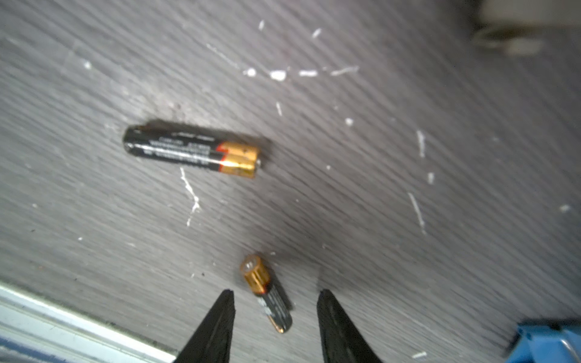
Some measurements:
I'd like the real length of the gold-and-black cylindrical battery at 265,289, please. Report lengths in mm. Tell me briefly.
Tip to tip, the gold-and-black cylindrical battery at 265,289 measures about 42 millimeters.
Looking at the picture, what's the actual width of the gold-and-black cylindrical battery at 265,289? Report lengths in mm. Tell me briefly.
The physical width of the gold-and-black cylindrical battery at 265,289 comes out to 11 millimeters.
